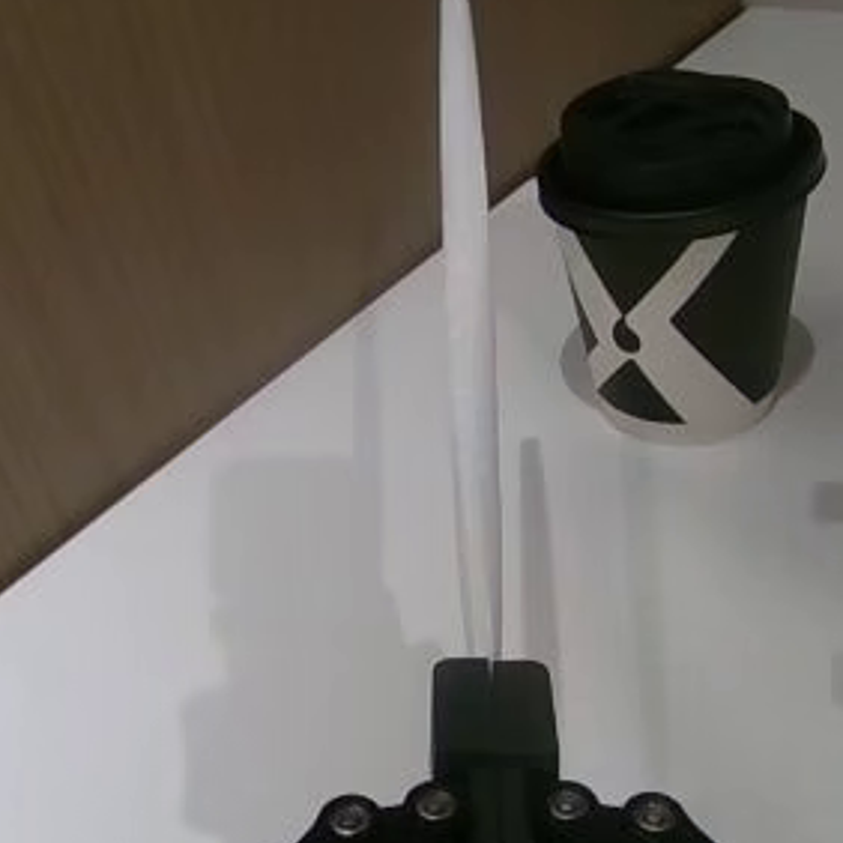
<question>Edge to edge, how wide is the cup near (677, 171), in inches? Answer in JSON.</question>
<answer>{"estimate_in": 3.1}</answer>
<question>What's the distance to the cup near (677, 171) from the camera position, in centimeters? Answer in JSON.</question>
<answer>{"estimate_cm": 34.8}</answer>
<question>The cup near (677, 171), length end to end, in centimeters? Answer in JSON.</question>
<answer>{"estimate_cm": 12.3}</answer>
